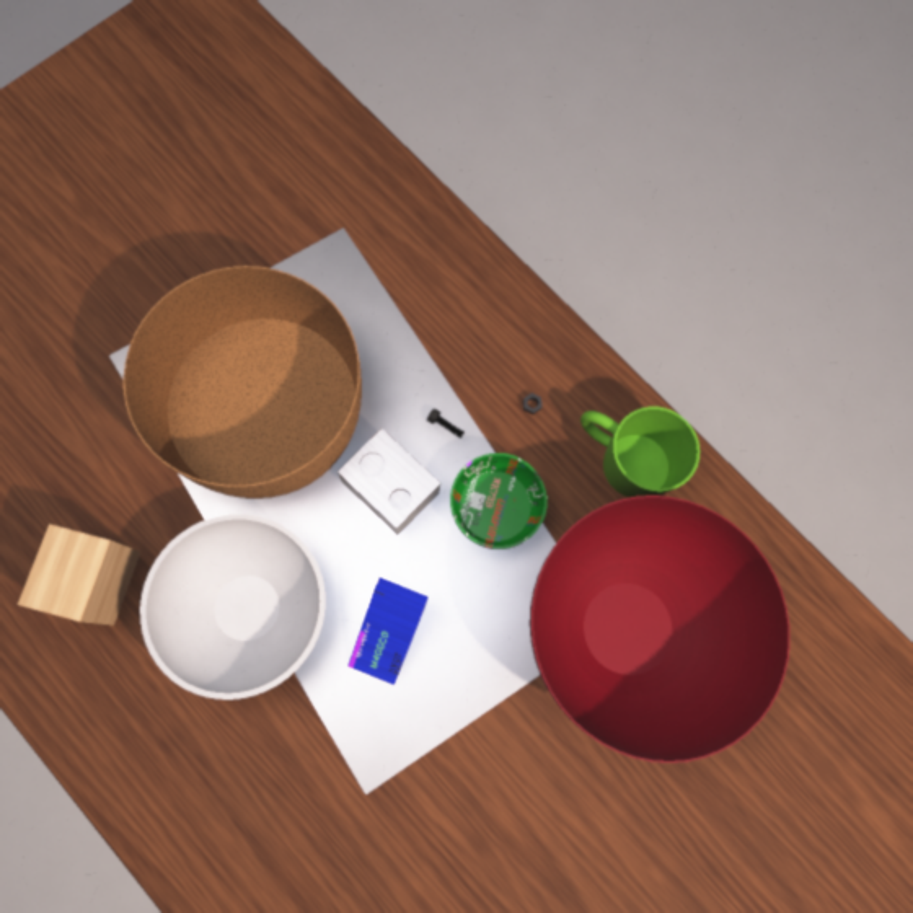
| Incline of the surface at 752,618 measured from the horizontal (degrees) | 66 |
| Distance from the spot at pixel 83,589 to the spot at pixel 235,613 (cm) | 12 |
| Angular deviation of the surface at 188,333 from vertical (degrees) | 9 |
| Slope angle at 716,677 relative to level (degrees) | 51 |
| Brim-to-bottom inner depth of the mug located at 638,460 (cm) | 6 |
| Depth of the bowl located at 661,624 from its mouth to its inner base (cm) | 10 |
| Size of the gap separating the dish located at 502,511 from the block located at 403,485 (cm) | 1 |
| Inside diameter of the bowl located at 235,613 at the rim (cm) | 13 |
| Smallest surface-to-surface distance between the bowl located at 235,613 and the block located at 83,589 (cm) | 3 |
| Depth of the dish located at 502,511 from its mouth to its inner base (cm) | 3 |
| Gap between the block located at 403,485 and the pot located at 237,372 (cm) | 1 |
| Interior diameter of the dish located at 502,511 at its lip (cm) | 8 |
